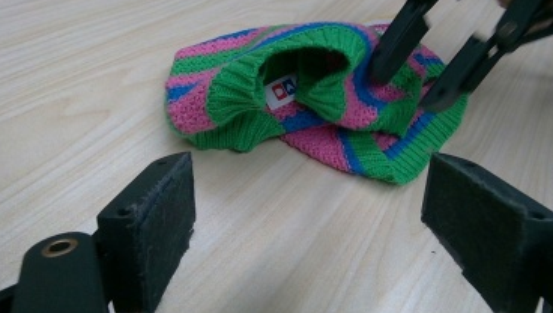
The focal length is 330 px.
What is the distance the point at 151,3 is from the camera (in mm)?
251

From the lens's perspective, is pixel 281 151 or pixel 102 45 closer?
pixel 281 151

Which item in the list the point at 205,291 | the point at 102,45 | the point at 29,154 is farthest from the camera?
the point at 102,45

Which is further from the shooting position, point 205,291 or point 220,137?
point 220,137

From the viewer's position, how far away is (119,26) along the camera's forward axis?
228 mm

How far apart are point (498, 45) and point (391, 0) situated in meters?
0.217

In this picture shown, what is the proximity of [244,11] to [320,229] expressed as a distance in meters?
0.195

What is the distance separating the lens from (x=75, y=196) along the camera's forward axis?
0.150 metres

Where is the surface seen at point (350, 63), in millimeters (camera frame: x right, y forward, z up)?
(37, 160, 46)

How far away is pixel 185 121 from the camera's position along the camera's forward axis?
158 millimetres

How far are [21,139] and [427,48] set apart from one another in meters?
0.283

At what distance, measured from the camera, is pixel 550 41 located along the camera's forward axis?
1.117 ft

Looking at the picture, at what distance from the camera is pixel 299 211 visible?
0.166 metres

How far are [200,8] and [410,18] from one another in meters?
0.168

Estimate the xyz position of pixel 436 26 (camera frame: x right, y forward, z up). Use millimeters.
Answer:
(158, 315, 128)

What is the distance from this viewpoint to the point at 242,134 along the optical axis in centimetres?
17.7

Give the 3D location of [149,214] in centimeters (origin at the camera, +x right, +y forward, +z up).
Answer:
(-2.6, 6.8, -1.2)

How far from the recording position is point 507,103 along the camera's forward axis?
25.7 cm

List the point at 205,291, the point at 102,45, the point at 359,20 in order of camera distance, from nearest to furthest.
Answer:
the point at 205,291 → the point at 102,45 → the point at 359,20

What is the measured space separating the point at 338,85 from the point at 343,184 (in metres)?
0.054

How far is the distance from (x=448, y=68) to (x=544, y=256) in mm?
112

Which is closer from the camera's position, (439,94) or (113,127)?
(439,94)

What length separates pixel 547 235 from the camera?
0.061m
